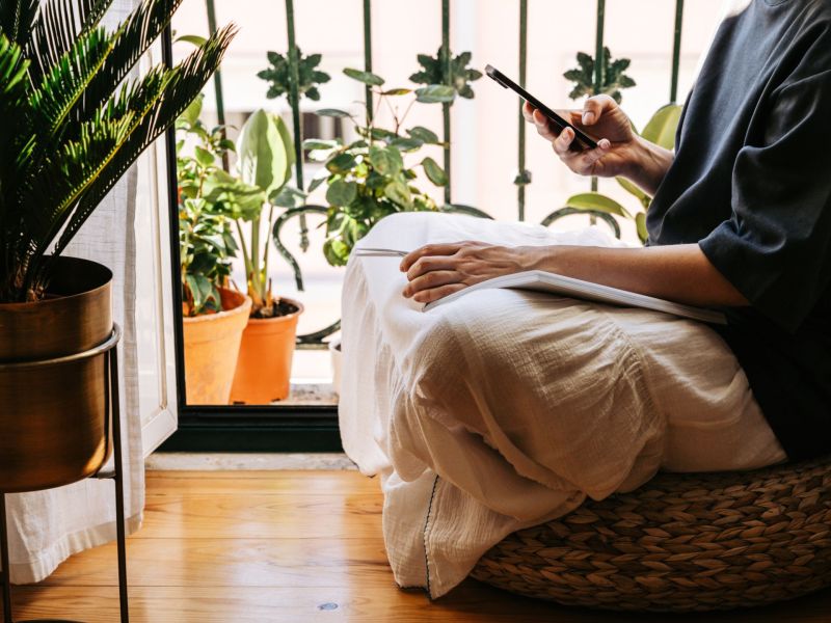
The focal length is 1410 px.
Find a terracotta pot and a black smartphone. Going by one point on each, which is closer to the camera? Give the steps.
Terracotta pot: at (214, 349), depth ≈ 208.2 cm
Black smartphone: at (552, 115), depth ≈ 168.6 cm
Comparison: 168.6 < 208.2
Closer: black smartphone
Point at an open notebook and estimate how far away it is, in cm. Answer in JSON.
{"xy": [569, 289], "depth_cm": 147.0}
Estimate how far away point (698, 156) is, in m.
1.650
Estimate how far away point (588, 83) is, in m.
2.114
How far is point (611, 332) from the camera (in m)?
1.453
